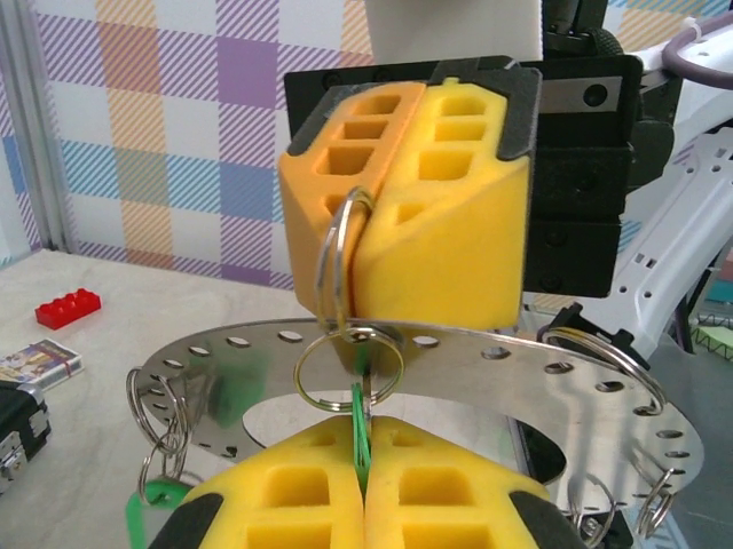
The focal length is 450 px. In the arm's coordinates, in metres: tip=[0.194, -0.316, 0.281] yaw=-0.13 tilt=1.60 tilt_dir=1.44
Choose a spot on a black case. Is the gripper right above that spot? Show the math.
Black case: at (24, 411)
Where the gripper would land: (363, 445)
Error right in the image ~ -0.247 m
Error up in the image ~ 0.207 m
Image right, in the arm's axes = (cos(yaw), sin(yaw)) = (cos(-0.13), sin(-0.13)) = (0.992, -0.130)
Image up, in the arm's axes = (-sin(yaw), cos(yaw)) = (0.130, 0.992)
Move = error right * image right + error up * image up = -0.247 * (0.992, -0.130) + 0.207 * (0.130, 0.992) = (-0.218, 0.237) m
New position = tip + move = (0.194, -0.316) + (-0.218, 0.237) = (-0.024, -0.079) m
Length of the move = sqrt((-0.218)**2 + 0.237**2) = 0.322 m
Lined up (within 0.02 m)? 0.322 >= 0.02, so no
